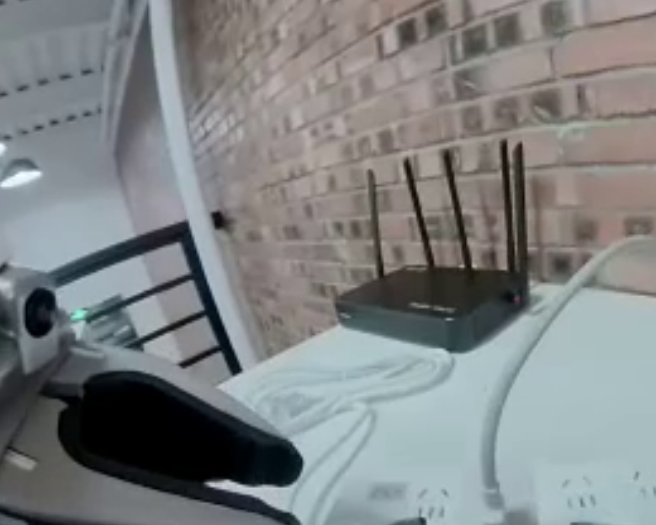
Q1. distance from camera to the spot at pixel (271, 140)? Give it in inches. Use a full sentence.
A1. The spot at pixel (271, 140) is at a depth of 48.2 in.

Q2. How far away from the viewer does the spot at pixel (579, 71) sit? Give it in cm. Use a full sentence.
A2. The z-distance from the camera to the spot at pixel (579, 71) is 40.8 cm.

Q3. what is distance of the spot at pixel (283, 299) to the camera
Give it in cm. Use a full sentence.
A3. Measured from the camera, the spot at pixel (283, 299) is 154.0 cm away.

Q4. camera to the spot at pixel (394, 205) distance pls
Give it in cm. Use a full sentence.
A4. The range from the camera to the spot at pixel (394, 205) is 80.4 cm.

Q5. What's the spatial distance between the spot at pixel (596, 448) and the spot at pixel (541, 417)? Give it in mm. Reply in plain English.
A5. Straight-line distance, the spot at pixel (596, 448) to the spot at pixel (541, 417): 56 mm.

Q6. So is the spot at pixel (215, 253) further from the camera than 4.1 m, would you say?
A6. No

